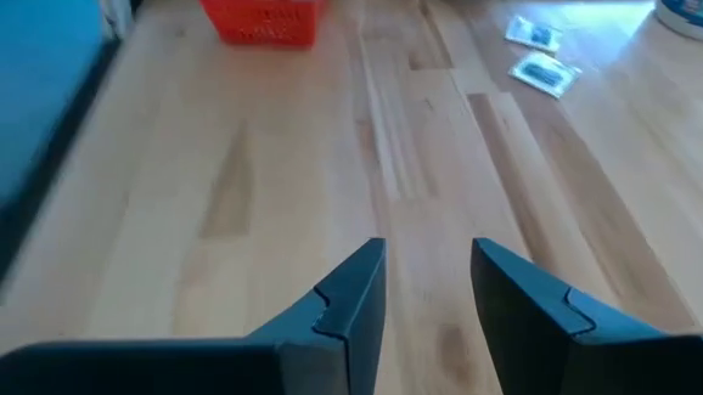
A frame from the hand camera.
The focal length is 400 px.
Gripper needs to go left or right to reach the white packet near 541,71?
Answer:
Right.
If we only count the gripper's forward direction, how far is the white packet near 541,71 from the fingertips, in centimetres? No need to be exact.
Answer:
About 32cm.
